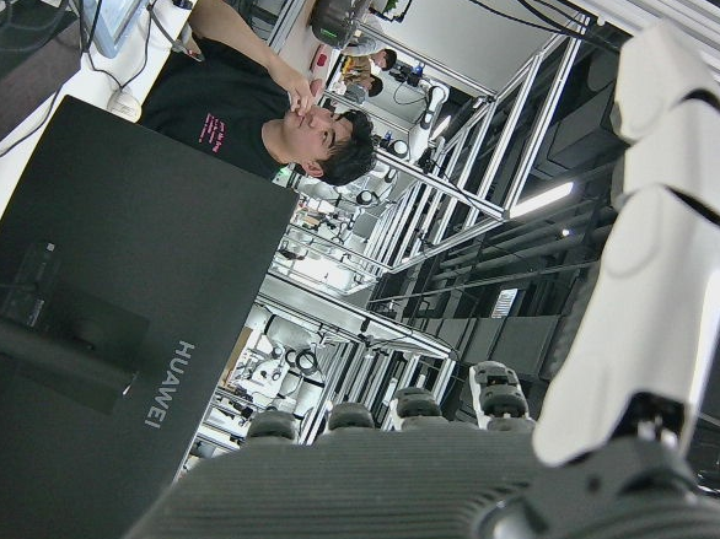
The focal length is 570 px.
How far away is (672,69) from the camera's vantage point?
4.22 inches

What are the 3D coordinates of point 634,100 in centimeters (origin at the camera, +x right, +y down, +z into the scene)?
(5.5, -3.4, 11.2)

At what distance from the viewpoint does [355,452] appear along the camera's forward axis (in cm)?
11.1

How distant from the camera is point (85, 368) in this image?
595mm

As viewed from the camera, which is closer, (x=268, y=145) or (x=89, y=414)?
(x=89, y=414)

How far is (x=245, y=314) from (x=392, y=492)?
1.939 feet

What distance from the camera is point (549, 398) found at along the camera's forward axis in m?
0.100

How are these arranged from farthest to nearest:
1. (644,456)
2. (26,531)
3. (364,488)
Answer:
(26,531) → (364,488) → (644,456)

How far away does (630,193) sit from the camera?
0.337ft

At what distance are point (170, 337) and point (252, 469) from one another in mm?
599

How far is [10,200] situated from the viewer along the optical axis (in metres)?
0.684

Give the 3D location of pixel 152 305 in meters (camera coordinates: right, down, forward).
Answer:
(-0.242, 0.042, 0.670)

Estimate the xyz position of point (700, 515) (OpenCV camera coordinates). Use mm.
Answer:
(47, 34, 78)

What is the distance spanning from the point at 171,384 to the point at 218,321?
0.299 feet

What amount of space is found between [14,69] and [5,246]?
0.665ft

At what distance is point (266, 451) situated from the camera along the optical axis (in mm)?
111

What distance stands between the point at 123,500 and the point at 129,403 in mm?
113

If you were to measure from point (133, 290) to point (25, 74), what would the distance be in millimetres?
274

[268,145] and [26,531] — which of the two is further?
[268,145]

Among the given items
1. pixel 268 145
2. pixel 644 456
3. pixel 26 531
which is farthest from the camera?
pixel 268 145

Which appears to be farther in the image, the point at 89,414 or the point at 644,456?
the point at 89,414

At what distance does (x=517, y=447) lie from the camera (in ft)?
0.357

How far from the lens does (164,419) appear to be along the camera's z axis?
66.7cm
